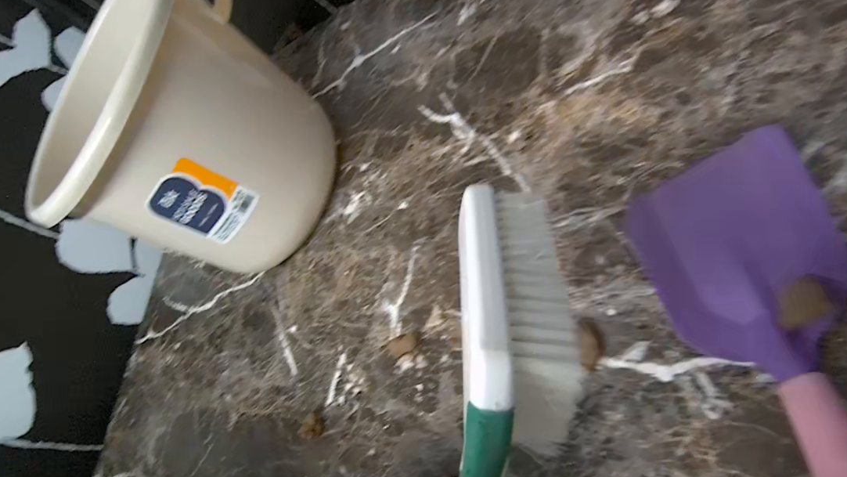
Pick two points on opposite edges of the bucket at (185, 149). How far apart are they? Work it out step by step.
True size ≈ 25.1 cm
Edges: (72, 67), (331, 190)
Size in the image = √((331 − 72)² + (190 − 67)²) = 287 px
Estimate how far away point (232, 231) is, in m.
0.425
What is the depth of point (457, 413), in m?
0.317
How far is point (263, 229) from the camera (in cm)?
43.7
